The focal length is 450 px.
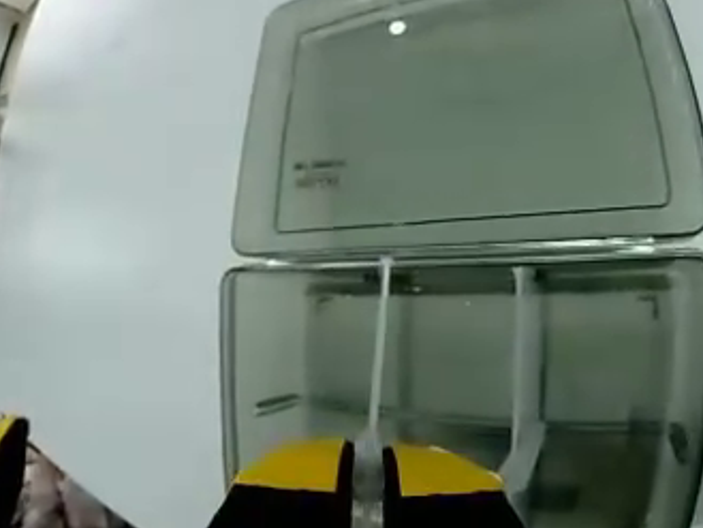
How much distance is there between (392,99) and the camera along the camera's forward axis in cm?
15.3

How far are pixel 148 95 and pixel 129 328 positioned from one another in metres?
0.16

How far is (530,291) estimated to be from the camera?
0.15 m

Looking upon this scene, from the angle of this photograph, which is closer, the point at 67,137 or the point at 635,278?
the point at 635,278

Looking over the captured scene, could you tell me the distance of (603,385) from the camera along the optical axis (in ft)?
0.43

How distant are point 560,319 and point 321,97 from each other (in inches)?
4.79

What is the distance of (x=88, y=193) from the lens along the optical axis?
1.047 ft

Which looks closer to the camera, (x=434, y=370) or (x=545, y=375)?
(x=545, y=375)

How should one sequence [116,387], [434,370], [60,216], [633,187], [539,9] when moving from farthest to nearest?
[60,216]
[116,387]
[434,370]
[539,9]
[633,187]

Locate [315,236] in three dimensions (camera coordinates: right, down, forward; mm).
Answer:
(-13, -10, 160)

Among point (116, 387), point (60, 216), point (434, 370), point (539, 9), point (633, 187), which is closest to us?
point (633, 187)

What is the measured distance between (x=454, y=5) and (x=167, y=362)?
9.33 inches

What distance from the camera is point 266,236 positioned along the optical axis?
0.551 feet

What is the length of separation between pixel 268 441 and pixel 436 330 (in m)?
0.08

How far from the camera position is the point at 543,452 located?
141 millimetres

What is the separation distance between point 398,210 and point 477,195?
2.7 centimetres

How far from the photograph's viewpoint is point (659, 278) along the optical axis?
0.12m

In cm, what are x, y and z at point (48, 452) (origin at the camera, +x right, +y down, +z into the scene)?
(-31.6, 19.9, 36.3)

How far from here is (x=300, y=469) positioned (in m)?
0.09

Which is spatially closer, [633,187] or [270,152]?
[633,187]

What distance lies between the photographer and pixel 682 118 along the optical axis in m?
0.10

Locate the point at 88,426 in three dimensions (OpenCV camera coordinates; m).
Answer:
(-0.214, 0.134, 0.306)

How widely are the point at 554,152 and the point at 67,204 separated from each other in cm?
38.5
